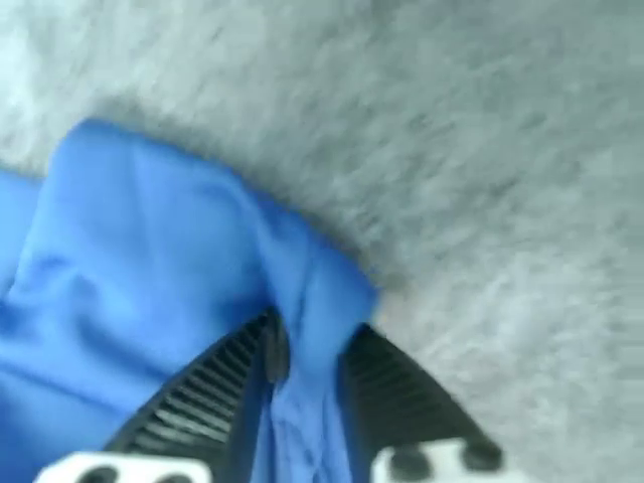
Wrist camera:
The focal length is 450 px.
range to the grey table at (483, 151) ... 0.115m
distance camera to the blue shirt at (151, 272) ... 0.119m
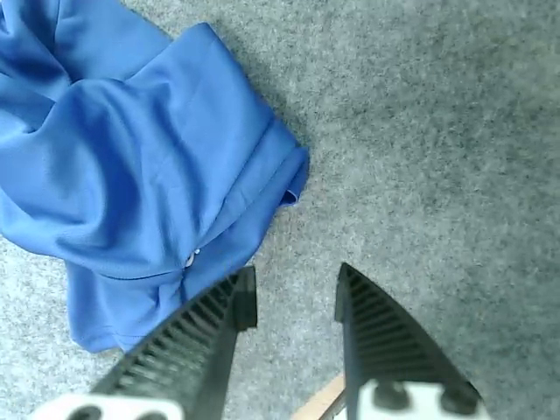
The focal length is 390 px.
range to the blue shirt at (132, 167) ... 0.205m
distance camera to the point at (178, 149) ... 0.205m
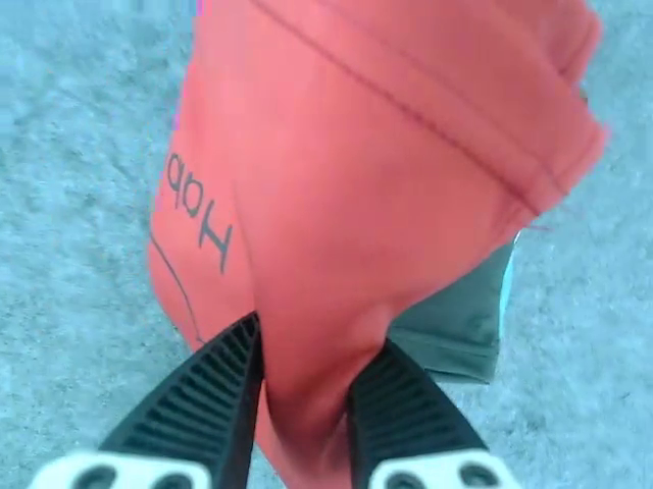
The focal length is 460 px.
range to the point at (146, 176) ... 0.244m
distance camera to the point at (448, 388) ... 0.295m
